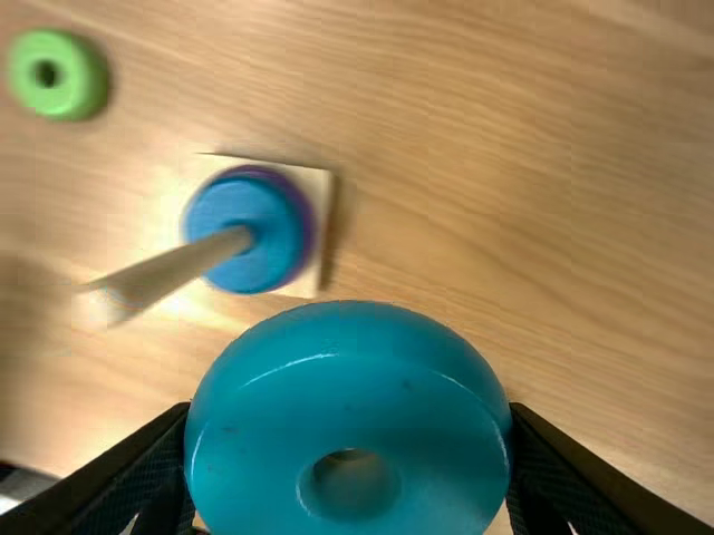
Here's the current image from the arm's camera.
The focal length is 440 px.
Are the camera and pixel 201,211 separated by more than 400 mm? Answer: no
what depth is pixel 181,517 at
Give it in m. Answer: 0.083 m or so.
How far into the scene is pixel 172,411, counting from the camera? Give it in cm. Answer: 8.6 cm from the camera.
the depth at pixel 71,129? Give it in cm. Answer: 28.6 cm.
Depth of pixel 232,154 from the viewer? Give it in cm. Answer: Estimated at 28.5 cm.
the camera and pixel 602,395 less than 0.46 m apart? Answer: yes
